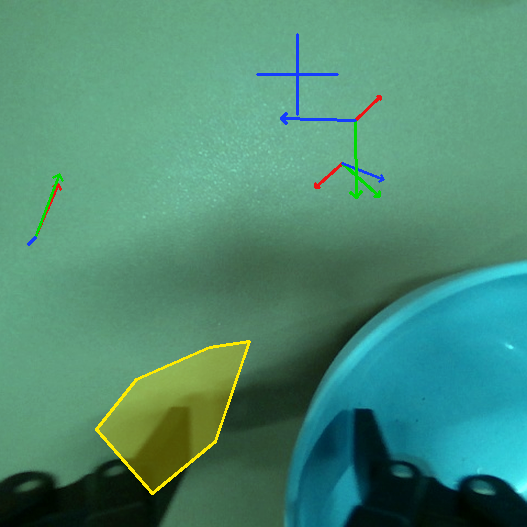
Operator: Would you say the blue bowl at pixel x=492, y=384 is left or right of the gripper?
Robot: Relative to my fingers, the blue bowl at pixel x=492, y=384 is on my right.
